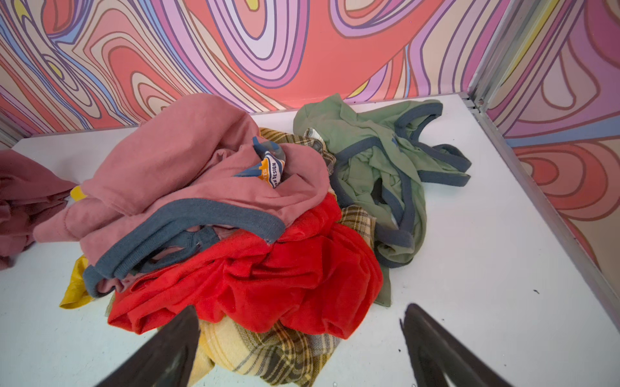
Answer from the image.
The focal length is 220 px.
The red cloth @ (308, 281) has a depth from the camera of 20.2 cm.
The arm's lateral step to align the jaws with the red cloth @ (308, 281) is 1.2 cm right.
